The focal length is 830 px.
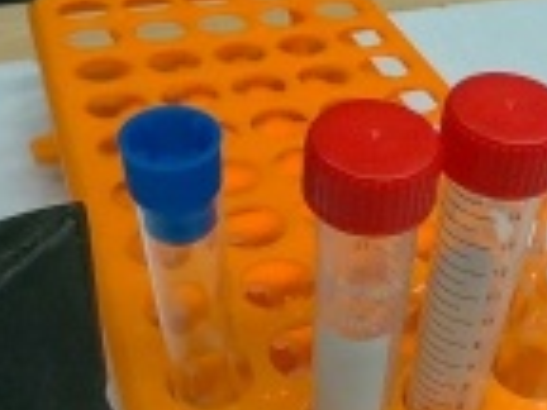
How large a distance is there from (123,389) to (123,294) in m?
0.027

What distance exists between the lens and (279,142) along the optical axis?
25.2 centimetres

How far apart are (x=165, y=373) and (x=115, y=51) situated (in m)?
0.141

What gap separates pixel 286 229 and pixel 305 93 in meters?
0.066

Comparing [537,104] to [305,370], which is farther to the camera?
[305,370]

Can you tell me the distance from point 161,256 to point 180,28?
0.588ft

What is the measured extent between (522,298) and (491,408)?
27 millimetres

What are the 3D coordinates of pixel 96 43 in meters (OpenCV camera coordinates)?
(-0.060, -0.057, 0.306)

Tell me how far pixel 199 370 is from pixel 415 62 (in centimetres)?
15.9

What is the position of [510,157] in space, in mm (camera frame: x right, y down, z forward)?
(36, -7, 121)

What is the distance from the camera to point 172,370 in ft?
0.568

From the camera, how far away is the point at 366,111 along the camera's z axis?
0.130 metres

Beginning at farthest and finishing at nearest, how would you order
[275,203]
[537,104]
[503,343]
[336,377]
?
[275,203], [503,343], [336,377], [537,104]

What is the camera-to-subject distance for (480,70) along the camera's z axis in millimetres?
378

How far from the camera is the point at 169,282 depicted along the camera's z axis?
0.501ft

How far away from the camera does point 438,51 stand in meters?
0.391

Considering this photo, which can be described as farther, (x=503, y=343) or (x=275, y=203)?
(x=275, y=203)

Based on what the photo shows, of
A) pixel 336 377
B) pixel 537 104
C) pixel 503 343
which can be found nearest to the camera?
pixel 537 104

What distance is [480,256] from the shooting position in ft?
0.452

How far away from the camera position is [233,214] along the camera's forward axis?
229 mm

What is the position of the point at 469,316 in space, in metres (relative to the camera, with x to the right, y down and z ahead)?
(0.036, 0.021, 0.149)

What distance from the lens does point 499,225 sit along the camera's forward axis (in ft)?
0.431

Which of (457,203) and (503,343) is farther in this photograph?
(503,343)
